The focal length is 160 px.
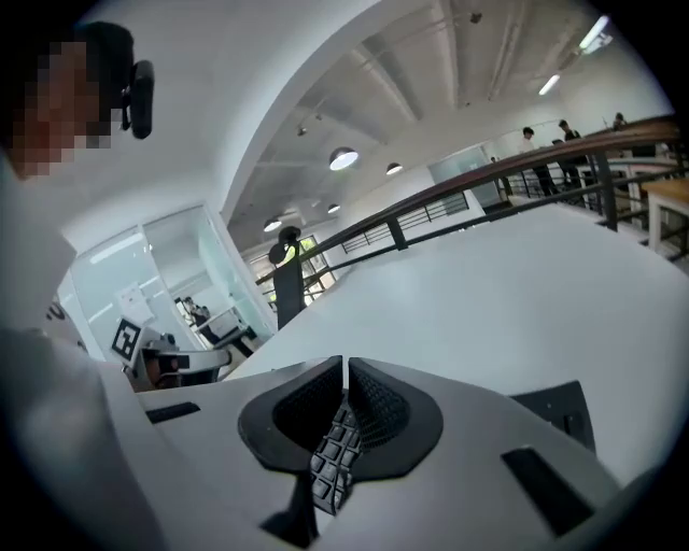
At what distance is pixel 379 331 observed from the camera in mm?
350

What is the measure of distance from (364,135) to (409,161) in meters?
1.896

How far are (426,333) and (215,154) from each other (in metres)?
2.636

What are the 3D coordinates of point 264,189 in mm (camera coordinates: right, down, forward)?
(-2359, -2532, 4011)

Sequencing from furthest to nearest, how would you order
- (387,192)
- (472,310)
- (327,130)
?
(387,192)
(327,130)
(472,310)

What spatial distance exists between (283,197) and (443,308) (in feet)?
19.677

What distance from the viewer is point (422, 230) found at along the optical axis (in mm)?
5653

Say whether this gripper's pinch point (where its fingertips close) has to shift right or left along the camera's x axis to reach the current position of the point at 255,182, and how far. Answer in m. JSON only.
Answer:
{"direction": "left", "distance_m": 2.337}

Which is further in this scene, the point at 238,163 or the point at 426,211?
the point at 426,211

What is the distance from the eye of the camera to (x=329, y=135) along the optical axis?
3.250m

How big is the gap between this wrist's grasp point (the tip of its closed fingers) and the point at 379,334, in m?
0.257

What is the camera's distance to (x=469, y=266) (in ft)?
1.335

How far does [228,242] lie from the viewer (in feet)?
6.029

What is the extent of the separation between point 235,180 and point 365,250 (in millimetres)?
6117

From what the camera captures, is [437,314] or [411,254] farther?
[411,254]

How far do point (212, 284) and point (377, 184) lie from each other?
6.284 m

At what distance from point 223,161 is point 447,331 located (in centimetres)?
238.5

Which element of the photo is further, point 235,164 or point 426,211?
point 426,211

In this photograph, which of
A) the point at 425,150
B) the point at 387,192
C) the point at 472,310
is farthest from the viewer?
the point at 387,192

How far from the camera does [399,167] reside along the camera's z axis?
4151 millimetres

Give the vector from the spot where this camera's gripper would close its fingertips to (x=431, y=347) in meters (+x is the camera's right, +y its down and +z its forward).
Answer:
(0.148, 0.062, 0.136)

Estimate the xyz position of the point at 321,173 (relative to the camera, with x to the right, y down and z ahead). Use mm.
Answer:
(-846, -3470, 4799)

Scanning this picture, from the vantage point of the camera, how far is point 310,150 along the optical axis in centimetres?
350.7

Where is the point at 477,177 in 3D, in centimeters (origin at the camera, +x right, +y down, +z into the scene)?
(62.1, -48.4, 57.3)

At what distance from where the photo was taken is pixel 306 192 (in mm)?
5344

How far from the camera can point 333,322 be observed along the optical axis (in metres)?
0.497

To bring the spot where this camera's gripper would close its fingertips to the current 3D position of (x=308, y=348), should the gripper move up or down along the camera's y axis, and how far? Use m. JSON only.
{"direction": "down", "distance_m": 0.136}
